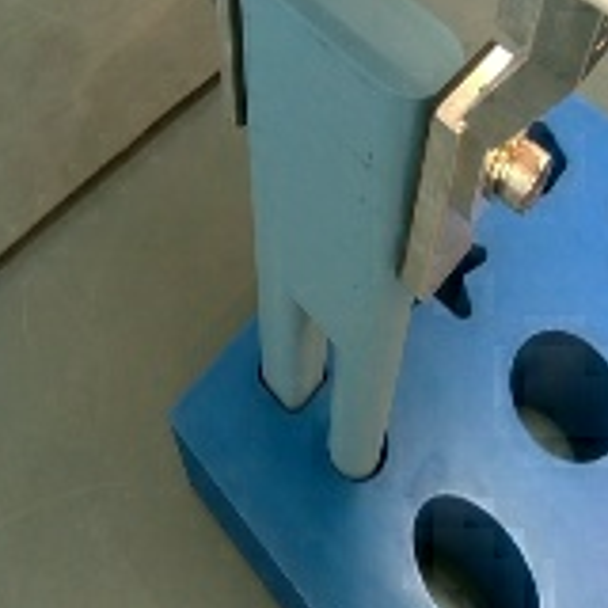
Operator: Which of the spot at pixel x=1, y=575 or the spot at pixel x=465, y=461 is the shorter distance from the camera? Answer in a sentence.
Robot: In the comparison between the spot at pixel x=1, y=575 and the spot at pixel x=465, y=461, the closer to the camera is the spot at pixel x=465, y=461.
Operator: Which of the spot at pixel x=74, y=556 or the spot at pixel x=267, y=184 is the shorter distance from the camera? Answer in a sentence.
Robot: In the comparison between the spot at pixel x=74, y=556 and the spot at pixel x=267, y=184, the closer to the camera is the spot at pixel x=267, y=184.
Operator: Which of the spot at pixel x=260, y=207 or the spot at pixel x=260, y=495 is the shorter distance from the camera? Answer in a sentence.
Robot: In the comparison between the spot at pixel x=260, y=207 and the spot at pixel x=260, y=495, the closer to the camera is the spot at pixel x=260, y=207.
